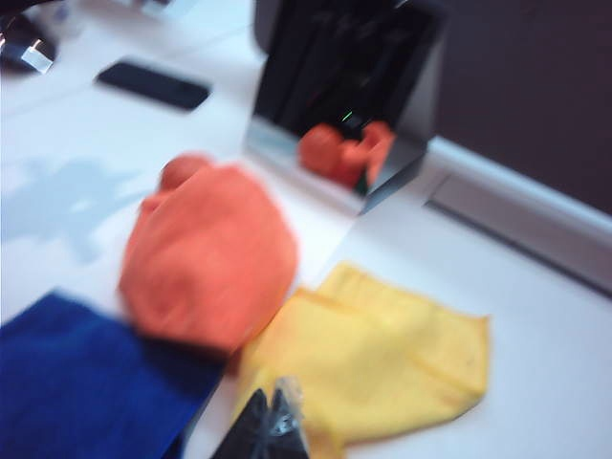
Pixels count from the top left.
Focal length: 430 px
(1) I need the distance between the fingertips and the blue cloth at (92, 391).
Solution: 287mm.
(2) Sideways move to line up with the orange microfibre rag at (211, 255), please.
Solution: Left by 79mm.
(3) Need depth of the orange microfibre rag at (211, 255) from the camera.
Solution: 362mm.
